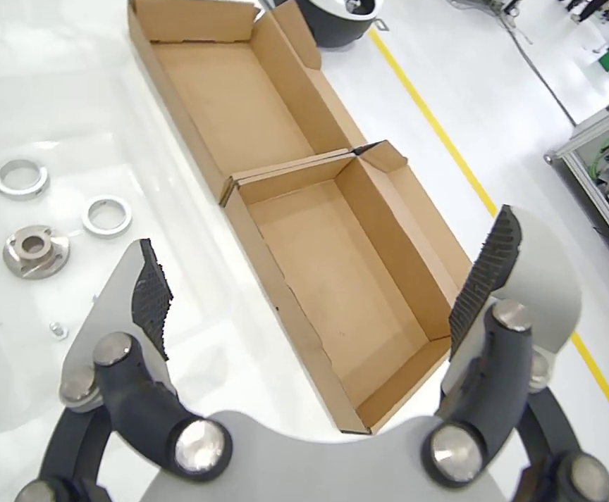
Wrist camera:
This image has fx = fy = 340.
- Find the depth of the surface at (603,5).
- I'd say 445.4 centimetres.
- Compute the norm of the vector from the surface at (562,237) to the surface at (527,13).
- That's roughly 364.0 centimetres.
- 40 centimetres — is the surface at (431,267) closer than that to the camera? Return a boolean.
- false
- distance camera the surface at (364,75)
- The depth is 193.1 centimetres.
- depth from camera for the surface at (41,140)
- I'd estimate 40.0 centimetres.
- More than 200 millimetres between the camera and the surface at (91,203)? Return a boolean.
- true
